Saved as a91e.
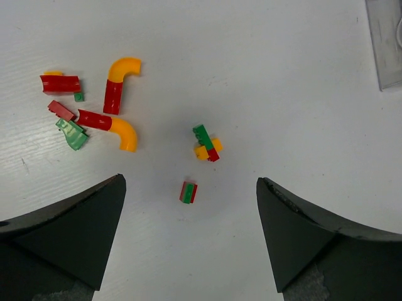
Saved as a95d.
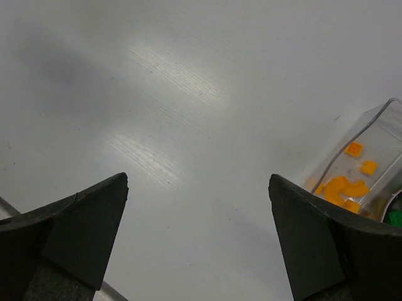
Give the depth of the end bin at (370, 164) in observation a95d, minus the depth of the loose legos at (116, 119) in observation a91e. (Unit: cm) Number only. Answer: 5.6
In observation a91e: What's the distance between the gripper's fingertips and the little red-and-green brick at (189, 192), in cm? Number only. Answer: 15.0
